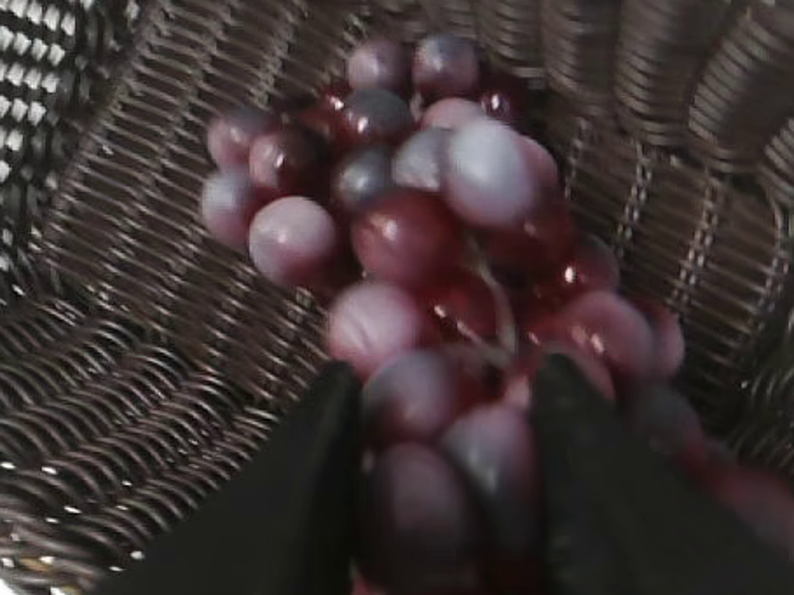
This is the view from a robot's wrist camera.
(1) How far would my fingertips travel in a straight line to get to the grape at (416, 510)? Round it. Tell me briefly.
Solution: Close to 2cm.
